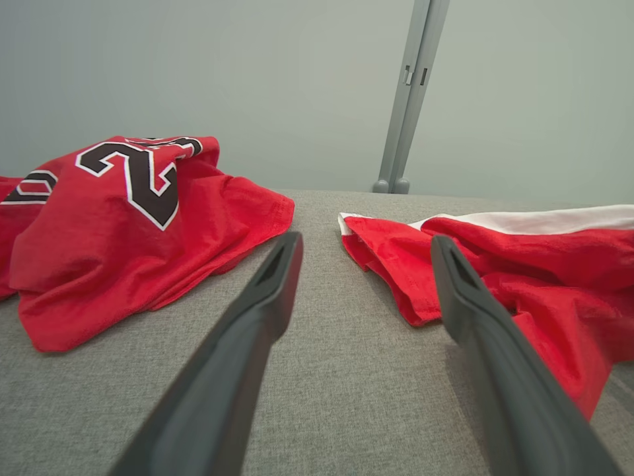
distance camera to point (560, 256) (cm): 20.3
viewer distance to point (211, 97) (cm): 55.3
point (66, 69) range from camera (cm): 48.9
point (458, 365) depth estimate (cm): 20.4
